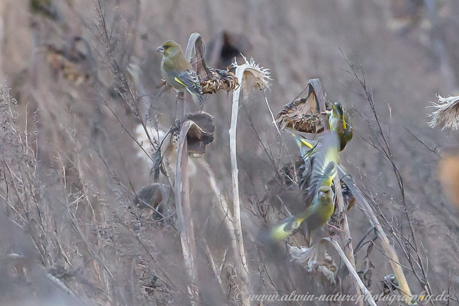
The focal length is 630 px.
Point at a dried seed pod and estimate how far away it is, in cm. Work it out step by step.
Position in the image: (301, 115)
Opposite edges: (275, 118), (319, 113)
Size in pixels = √((319 - 275)² + (118 - 113)²) = 44 px
Physical size ≈ 9.5 cm
Depth = focal length × physical size / size in pixels = 630 × 9.5 / 44 = 136.0 cm
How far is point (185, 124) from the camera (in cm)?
134.5
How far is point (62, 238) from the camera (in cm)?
152.7
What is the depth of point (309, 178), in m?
1.317
